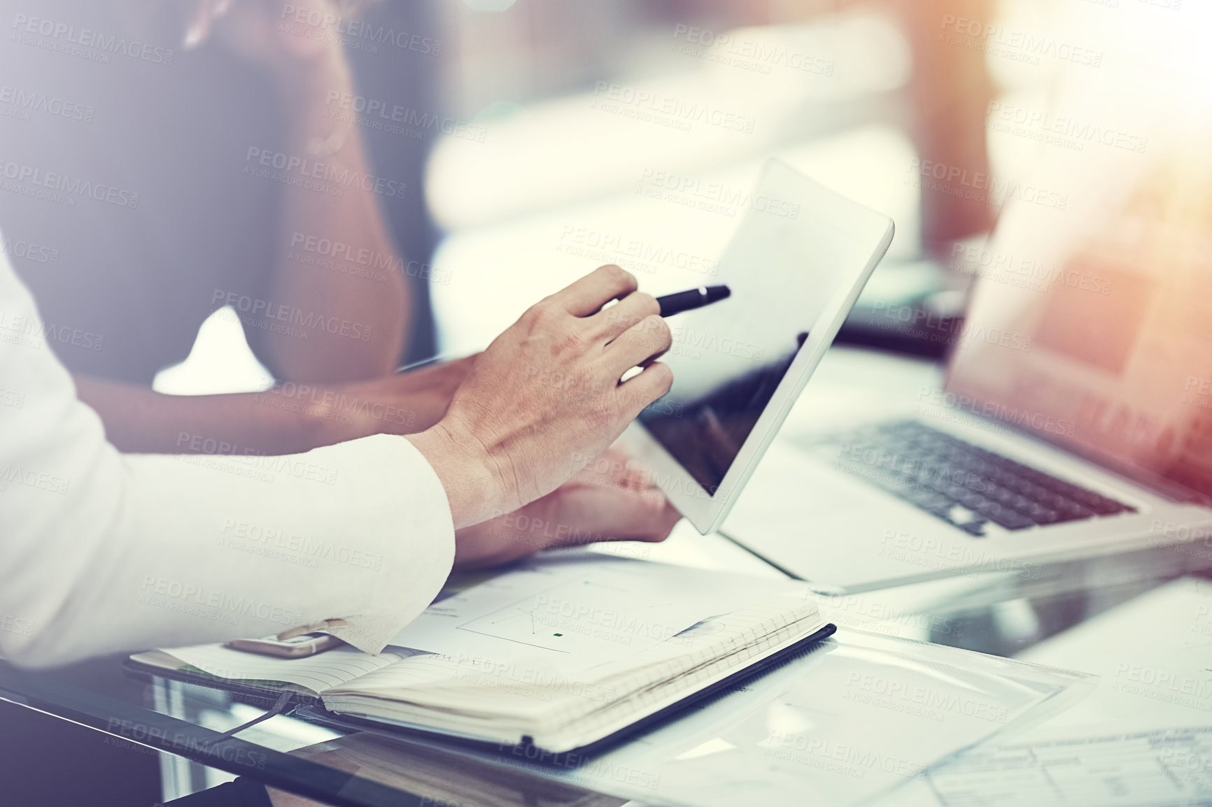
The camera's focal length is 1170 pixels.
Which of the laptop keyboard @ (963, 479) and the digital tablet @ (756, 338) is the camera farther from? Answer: the laptop keyboard
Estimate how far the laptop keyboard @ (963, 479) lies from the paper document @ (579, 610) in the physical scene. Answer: 226 mm
